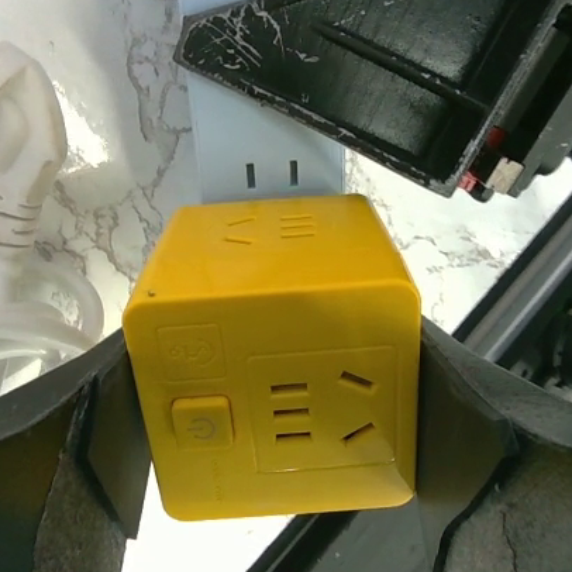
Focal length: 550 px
[request] Of the two, the pale blue power strip @ (255,154) and the yellow cube adapter @ (271,321), which one is farther back?
[reply] The pale blue power strip.
[request] Grasp planning: width of the yellow cube adapter @ (271,321), in centimeters? Round it.
[reply] Approximately 6 cm.
